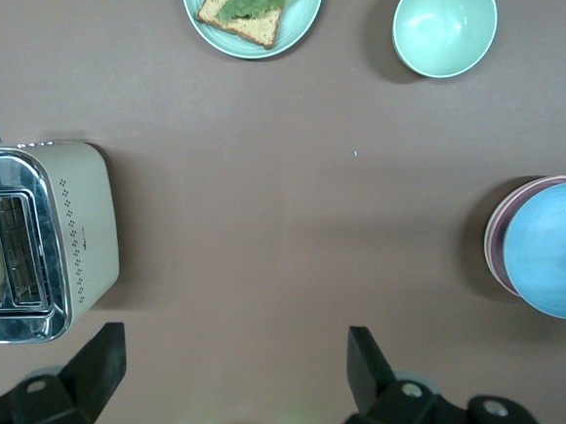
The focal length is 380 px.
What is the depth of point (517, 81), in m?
0.56
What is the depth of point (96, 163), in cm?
56.7
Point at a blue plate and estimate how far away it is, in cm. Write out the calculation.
Pixel: (536, 248)
Edges: (536, 194), (536, 308)
Span in pixels = 308 - 194 = 114 px
Physical span: about 17.5 cm
Distance = focal length * physical span / span in pixels = 380 * 17.5 / 114 = 58.3 cm
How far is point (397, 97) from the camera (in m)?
0.57
